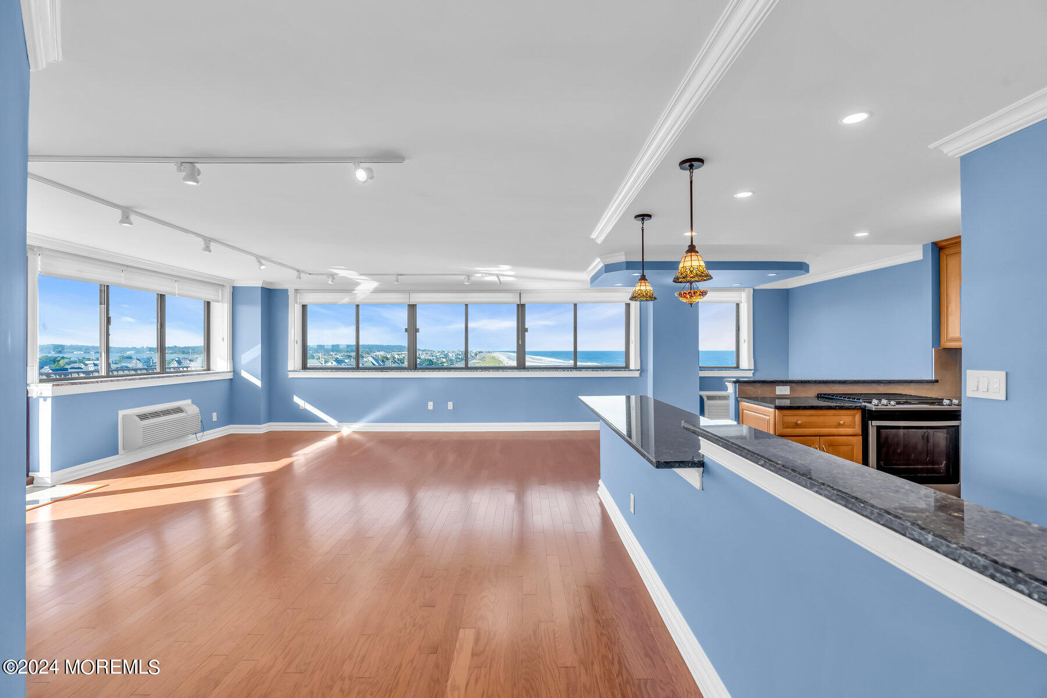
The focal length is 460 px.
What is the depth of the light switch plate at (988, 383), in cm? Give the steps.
Endpoints: (965, 385), (1006, 385)
True span ≈ 17.0 cm
Span in pixels = 1006 − 965 = 41 px
Distance = focal length × true span / span in pixels = 460 × 17.0 / 41 = 190.7 cm
